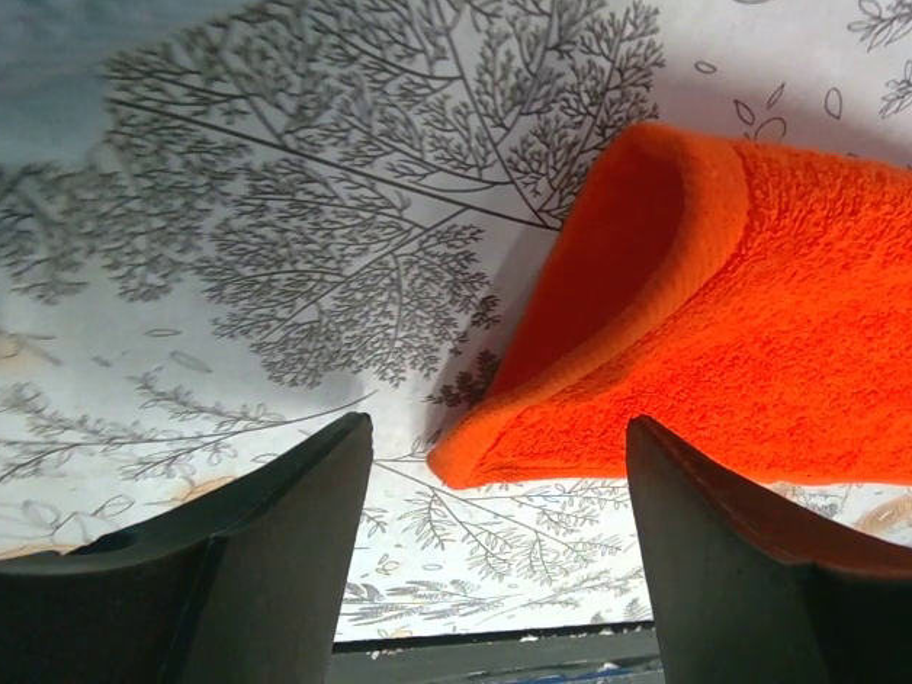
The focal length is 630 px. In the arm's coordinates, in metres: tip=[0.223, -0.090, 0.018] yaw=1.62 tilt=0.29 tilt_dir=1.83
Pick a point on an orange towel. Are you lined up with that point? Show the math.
Orange towel: pixel (841, 312)
Spot straight below the gripper: (496, 419)
Offset right in the image ≈ 0.097 m
Offset up in the image ≈ 0.006 m
Image right, in the arm's axes = (cos(yaw), sin(yaw)) = (cos(1.62), sin(1.62)) = (-0.049, 0.999)
Image up, in the arm's axes = (-sin(yaw), cos(yaw)) = (-0.999, -0.049)
Move = offset right × image right + offset up × image up = 0.097 × (-0.049, 0.999) + 0.006 × (-0.999, -0.049) = (-0.011, 0.097) m
Goal = tip + move = (0.223, -0.090) + (-0.011, 0.097) = (0.212, 0.007) m
Distance to move = √((-0.011)² + 0.097²) = 0.098 m
Lined up (within 0.02 m)? 0.098 ≥ 0.02, so no
